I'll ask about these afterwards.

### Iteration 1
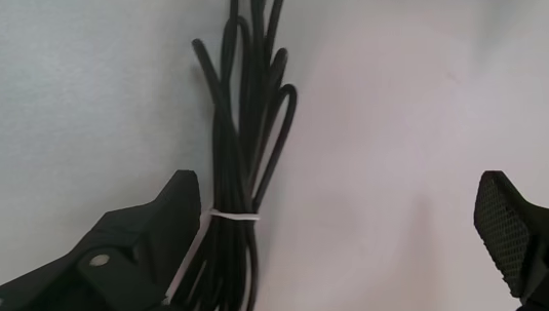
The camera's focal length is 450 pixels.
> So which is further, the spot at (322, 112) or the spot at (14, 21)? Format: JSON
{"result": "spot at (322, 112)"}
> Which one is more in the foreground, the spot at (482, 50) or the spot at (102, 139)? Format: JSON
{"result": "spot at (102, 139)"}
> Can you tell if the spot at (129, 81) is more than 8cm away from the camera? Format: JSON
{"result": true}

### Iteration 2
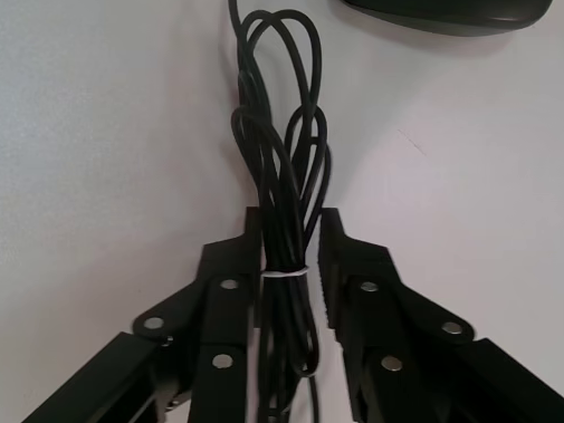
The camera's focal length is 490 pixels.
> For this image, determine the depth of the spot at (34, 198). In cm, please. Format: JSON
{"result_cm": 18.1}
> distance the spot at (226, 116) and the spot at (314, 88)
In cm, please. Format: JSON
{"result_cm": 4.0}
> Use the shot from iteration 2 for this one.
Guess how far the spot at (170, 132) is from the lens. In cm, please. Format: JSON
{"result_cm": 19.9}
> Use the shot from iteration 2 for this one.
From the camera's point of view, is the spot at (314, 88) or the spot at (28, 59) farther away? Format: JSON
{"result": "spot at (314, 88)"}
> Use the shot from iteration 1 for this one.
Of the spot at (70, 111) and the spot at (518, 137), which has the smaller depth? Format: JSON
{"result": "spot at (70, 111)"}
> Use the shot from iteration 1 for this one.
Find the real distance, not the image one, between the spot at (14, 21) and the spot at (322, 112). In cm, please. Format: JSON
{"result_cm": 13.7}
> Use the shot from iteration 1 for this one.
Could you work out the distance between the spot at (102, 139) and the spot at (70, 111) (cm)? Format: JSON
{"result_cm": 1.7}
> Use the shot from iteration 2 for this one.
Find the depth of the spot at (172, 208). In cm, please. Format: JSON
{"result_cm": 19.8}
